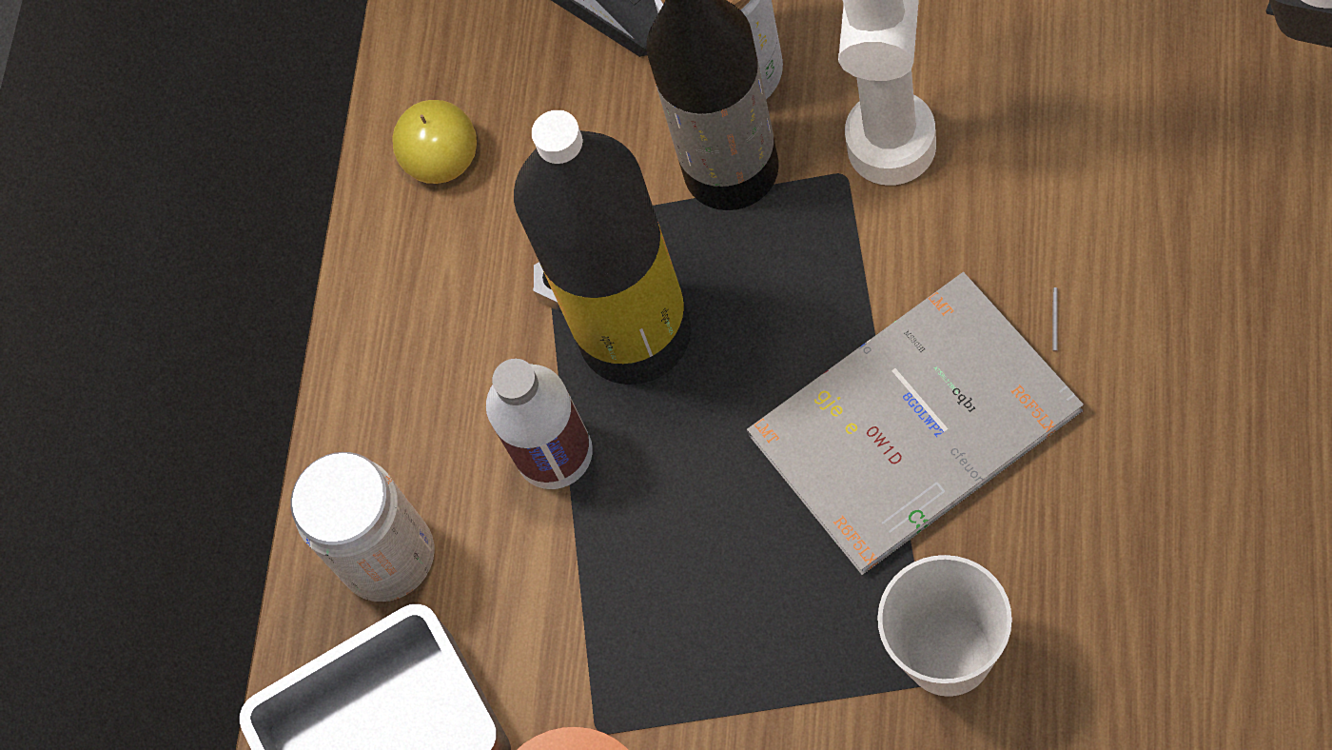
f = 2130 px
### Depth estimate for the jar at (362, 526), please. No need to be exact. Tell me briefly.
It's 5 ft away.

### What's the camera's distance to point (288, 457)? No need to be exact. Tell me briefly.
I'd say 5 ft.

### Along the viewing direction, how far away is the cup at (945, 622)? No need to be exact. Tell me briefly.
Estimated at 5 ft.

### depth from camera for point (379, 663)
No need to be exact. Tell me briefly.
5 ft from the camera.

